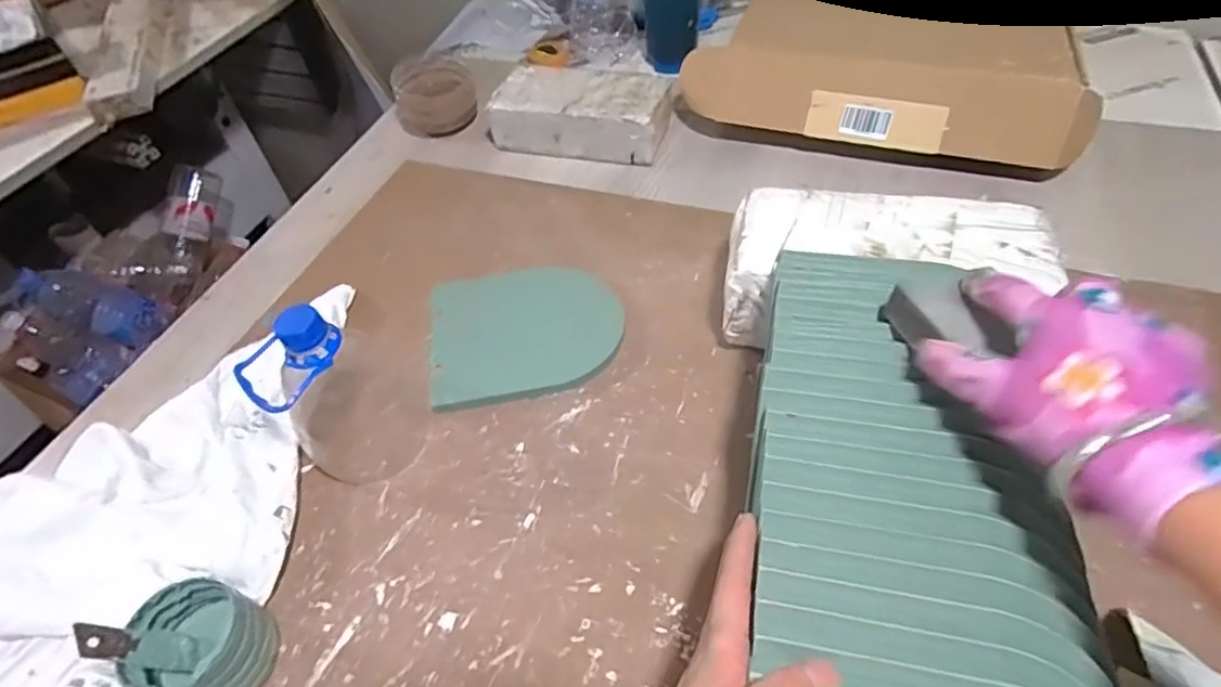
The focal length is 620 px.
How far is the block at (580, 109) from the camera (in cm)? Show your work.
Edge pixels: (486, 106), (669, 122)
Real size ≈ 22.0 cm
Size in the image = √((669 − 486)² + (122 − 106)²) = 184 px
Depth = focal length × real size / size in the image = 620 × 22.0 / 184 = 74.1 cm
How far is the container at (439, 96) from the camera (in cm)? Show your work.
Edge pixels: (393, 94), (477, 94)
Real size ≈ 10.7 cm
Size in the image = 477 − 393 = 84 px
Depth = focal length × real size / size in the image = 620 × 10.7 / 84 = 79.0 cm
